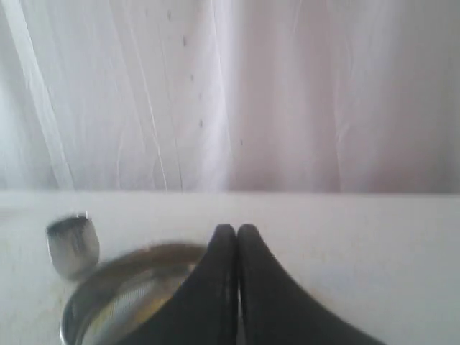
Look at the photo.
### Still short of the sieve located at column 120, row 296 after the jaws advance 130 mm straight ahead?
yes

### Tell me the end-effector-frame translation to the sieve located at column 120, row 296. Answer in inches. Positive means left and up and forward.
[5.5, -10.0, 10.6]

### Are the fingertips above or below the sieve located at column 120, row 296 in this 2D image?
above

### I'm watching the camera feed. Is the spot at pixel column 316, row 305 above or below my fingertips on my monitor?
below

